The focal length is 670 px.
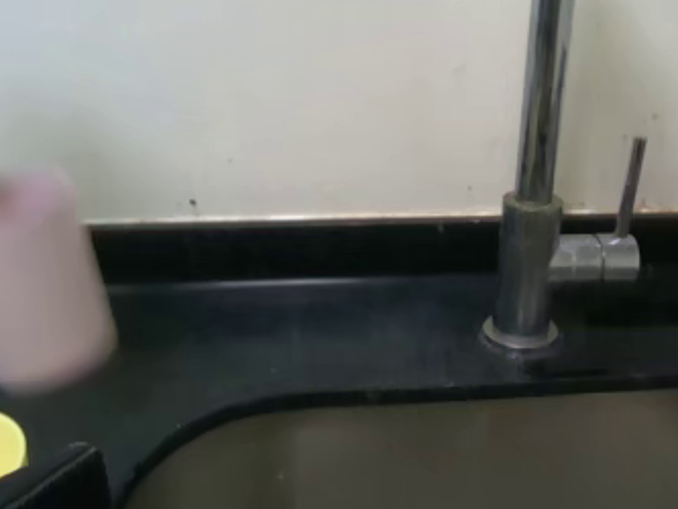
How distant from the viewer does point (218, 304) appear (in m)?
0.480

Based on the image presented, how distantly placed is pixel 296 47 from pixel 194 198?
0.129 meters

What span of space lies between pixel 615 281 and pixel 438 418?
146 mm

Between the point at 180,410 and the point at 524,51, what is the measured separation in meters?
0.316

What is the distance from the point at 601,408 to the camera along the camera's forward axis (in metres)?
0.383

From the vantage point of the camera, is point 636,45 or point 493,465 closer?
point 493,465

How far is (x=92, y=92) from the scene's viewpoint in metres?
0.462

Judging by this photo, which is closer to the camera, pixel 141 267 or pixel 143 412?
pixel 143 412

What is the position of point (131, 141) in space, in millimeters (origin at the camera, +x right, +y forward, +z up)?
(-138, 476, 76)

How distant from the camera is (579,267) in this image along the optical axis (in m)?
0.400

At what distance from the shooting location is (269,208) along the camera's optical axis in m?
0.496

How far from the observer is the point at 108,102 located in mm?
465

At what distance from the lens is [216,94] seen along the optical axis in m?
0.461

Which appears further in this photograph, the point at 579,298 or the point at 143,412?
the point at 579,298

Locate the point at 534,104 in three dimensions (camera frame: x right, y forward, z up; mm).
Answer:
(111, 370, 85)

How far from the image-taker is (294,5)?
43.7cm

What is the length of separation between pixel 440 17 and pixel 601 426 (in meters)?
0.282
